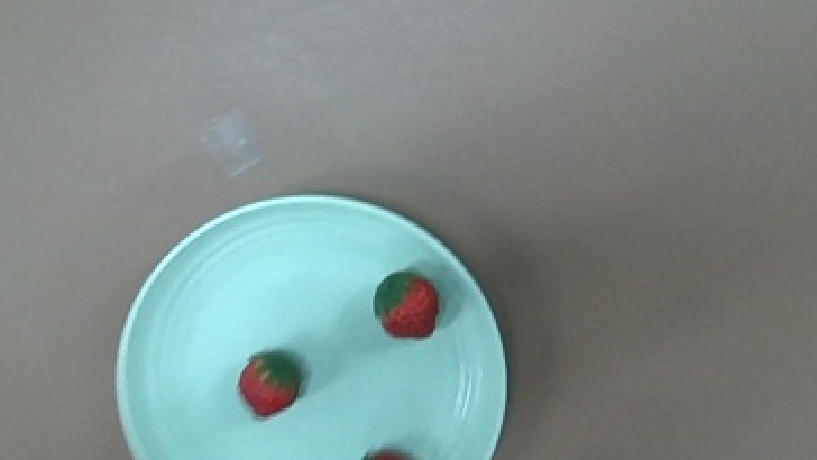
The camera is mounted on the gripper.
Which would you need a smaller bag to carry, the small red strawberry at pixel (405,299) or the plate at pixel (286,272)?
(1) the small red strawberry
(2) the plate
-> 1
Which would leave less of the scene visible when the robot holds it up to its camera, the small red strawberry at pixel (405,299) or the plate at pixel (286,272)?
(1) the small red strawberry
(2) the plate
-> 2
